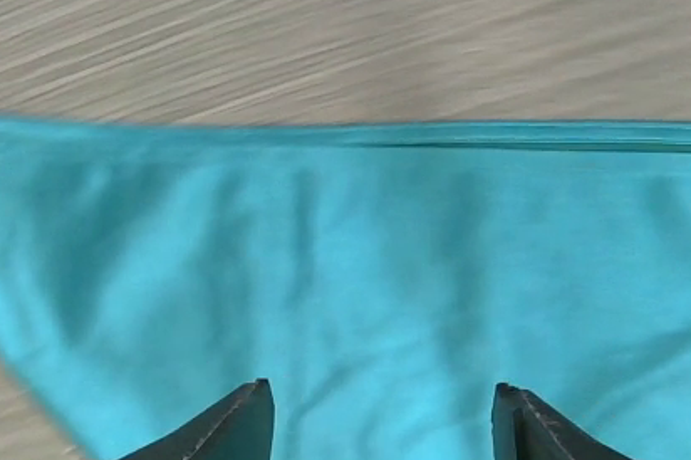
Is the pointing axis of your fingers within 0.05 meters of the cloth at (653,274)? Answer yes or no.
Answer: No.
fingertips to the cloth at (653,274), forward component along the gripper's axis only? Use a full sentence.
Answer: Measured along the approach axis, the fingertips are short of the cloth at (653,274) by 0.100 meters.
